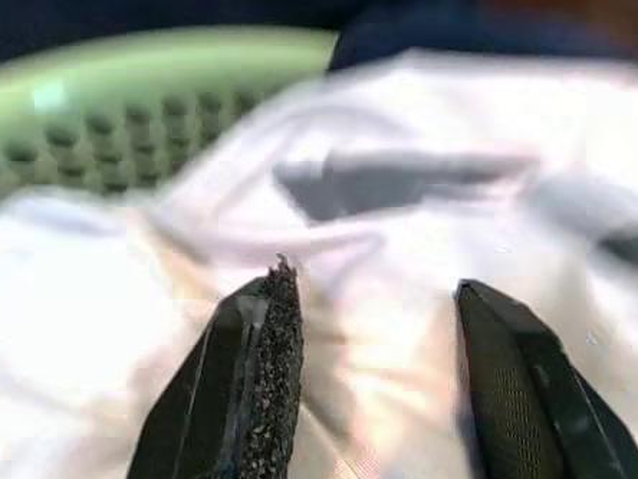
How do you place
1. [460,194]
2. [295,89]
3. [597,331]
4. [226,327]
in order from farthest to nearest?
1. [295,89]
2. [460,194]
3. [597,331]
4. [226,327]

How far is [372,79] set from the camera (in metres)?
0.17

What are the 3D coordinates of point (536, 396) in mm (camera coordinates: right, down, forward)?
(29, 21, 80)

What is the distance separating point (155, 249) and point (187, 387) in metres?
0.05

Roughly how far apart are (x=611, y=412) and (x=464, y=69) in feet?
0.37

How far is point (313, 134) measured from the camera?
154 mm

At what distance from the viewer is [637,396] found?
0.10m

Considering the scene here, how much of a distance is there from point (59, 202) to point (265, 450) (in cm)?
8.7

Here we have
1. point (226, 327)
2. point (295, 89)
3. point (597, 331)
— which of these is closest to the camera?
point (226, 327)

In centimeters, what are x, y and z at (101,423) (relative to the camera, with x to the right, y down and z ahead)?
(-3.3, 2.8, 9.0)

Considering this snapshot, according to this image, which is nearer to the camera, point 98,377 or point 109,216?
point 98,377

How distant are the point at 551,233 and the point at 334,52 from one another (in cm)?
10.9

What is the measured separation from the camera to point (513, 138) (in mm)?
153

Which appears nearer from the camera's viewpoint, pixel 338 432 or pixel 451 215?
pixel 338 432

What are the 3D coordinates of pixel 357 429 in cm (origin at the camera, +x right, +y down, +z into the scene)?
(0.6, 3.1, 9.6)

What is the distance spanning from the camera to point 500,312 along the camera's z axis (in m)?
0.10

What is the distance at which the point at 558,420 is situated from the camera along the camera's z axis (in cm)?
7.6

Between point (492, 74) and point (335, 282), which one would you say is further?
point (492, 74)

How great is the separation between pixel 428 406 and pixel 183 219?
0.218 feet

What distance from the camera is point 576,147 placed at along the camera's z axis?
0.15 metres

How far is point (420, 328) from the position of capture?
0.11 m

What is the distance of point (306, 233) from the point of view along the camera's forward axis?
12.8 centimetres
